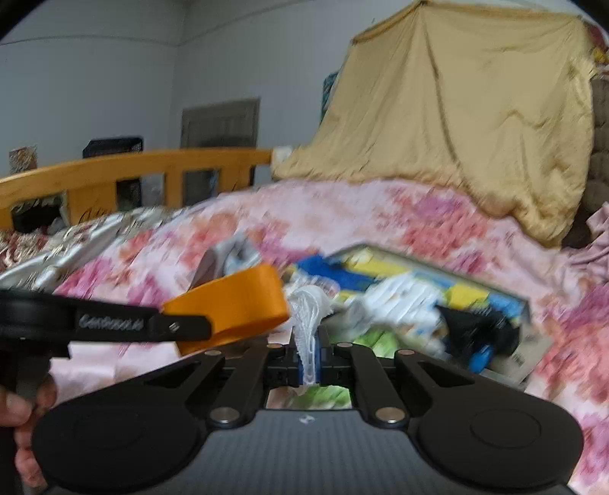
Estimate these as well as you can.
Seen from the camera, of pixel (526, 362) and pixel (332, 47) the further one is pixel (332, 47).
From where the picture was taken, pixel (108, 142) is about 1.59 m away.
From the lens, pixel (307, 266) is about 0.44 m away.
Of pixel (336, 148) and pixel (397, 454), the lower depth value goes to pixel (397, 454).
Measured point to point, pixel (336, 148) and pixel (108, 142) are 1.76 m apart.
From the look of it, pixel (413, 212) is 0.74 m from the camera.
In the real scene, pixel (397, 454) and pixel (332, 47) are separated by 1.73 m, point to point.
